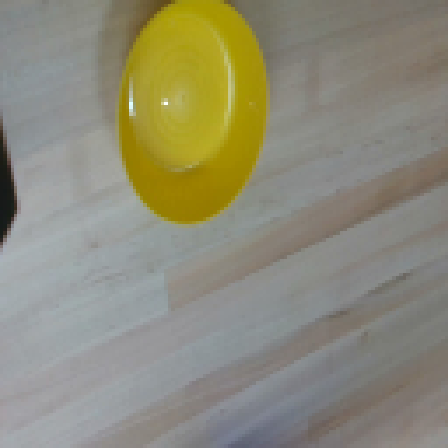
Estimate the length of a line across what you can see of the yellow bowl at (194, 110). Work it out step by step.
Real size ≈ 11.5 cm
Opposite edges: (120, 112), (264, 112)
Size in pixels = 264 - 120 = 144 px
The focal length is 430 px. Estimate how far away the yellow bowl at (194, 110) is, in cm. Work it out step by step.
Distance from the camera = focal length × real size / size in pixels = 430 × 11.5 / 144 = 34.3 cm
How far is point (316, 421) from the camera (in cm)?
53.2
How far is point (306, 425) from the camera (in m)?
0.527
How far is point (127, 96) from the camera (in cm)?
33.5
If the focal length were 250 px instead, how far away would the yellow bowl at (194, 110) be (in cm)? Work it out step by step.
Distance from the camera = focal length × real size / size in pixels = 250 × 11.5 / 144 = 20.0 cm
